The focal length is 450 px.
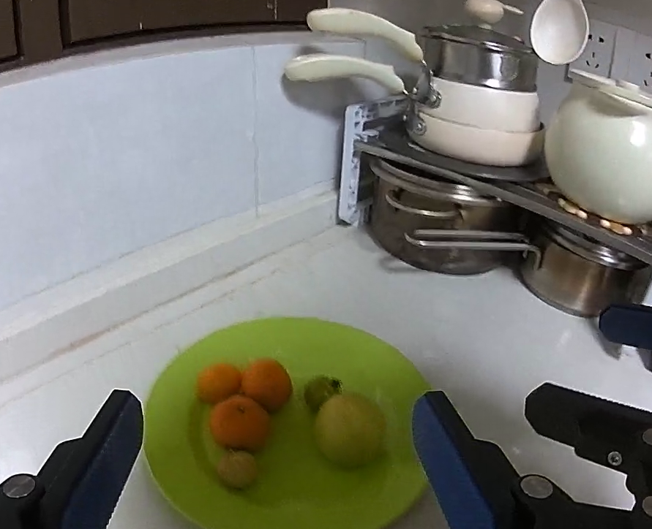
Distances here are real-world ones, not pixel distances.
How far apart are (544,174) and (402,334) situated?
242 mm

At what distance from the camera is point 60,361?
0.358m

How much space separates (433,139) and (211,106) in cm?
24.4

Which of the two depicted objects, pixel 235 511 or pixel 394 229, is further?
pixel 394 229

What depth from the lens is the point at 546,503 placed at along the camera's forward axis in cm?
6.9

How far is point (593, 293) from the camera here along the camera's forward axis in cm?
45.4

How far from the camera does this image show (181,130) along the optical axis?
398mm

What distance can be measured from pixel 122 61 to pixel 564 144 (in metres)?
0.411

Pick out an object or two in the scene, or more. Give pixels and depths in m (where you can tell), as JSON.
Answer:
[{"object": "white jar", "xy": [612, 164], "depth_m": 0.347}, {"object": "small green fruit", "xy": [323, 391]}, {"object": "lime green plate", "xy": [356, 354], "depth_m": 0.383}, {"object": "small brown fruit", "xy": [237, 469], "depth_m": 0.264}, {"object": "yellow-green pear", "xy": [350, 429], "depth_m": 0.280}]

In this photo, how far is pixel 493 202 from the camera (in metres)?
0.465

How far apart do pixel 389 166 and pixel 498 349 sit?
9.20 inches

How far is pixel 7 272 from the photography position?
313mm

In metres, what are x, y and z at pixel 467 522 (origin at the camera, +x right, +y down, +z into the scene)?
(0.030, 0.051, 0.077)

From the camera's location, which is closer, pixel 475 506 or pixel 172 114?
pixel 475 506

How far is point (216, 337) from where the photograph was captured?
37.8 centimetres

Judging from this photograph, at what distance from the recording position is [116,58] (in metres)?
0.330

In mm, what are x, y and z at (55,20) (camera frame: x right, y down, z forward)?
(-239, -227, 310)

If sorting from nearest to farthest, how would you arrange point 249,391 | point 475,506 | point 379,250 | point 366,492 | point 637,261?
1. point 475,506
2. point 366,492
3. point 249,391
4. point 637,261
5. point 379,250
